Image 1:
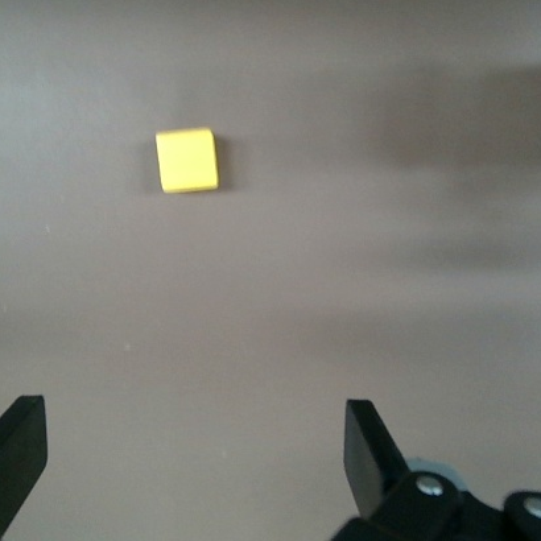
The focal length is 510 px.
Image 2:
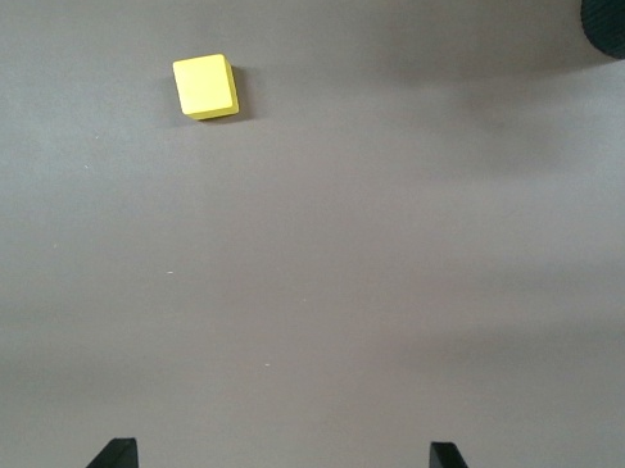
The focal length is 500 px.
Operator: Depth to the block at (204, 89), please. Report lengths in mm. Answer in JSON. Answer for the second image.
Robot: {"result_mm": 472}
